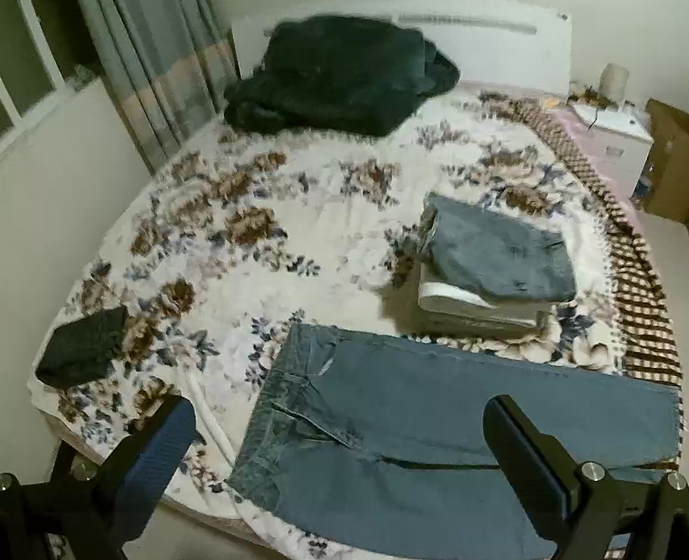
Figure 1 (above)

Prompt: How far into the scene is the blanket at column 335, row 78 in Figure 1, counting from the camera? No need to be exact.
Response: 105 cm.

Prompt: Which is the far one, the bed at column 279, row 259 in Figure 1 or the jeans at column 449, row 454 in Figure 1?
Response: The bed.

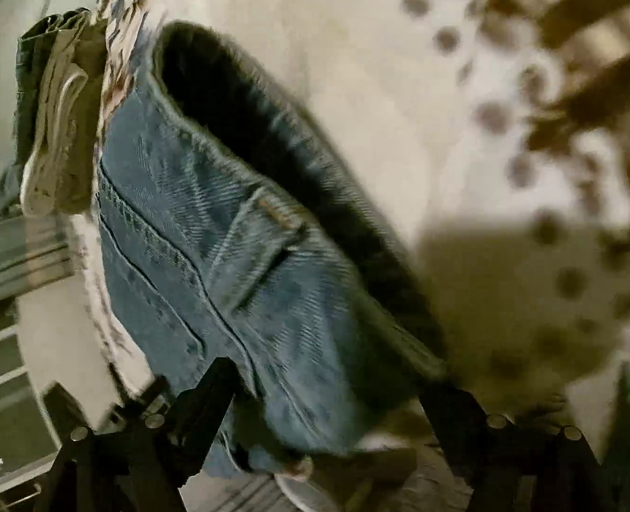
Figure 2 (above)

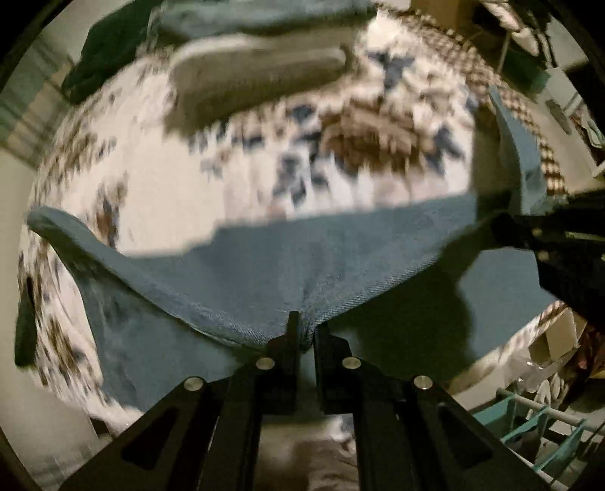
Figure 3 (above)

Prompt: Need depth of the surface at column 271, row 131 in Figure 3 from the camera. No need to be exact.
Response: 27 cm.

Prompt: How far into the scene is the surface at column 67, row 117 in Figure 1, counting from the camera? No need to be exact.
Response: 88 cm.

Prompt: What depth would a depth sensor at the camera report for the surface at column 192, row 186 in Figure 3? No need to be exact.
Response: 29 cm.

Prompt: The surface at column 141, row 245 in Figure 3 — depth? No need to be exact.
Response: 28 cm.

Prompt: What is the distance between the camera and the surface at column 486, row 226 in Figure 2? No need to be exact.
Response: 10 cm.

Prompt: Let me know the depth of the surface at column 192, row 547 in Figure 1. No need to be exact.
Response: 72 cm.

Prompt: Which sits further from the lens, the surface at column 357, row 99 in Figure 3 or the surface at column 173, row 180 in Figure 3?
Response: The surface at column 173, row 180 in Figure 3.

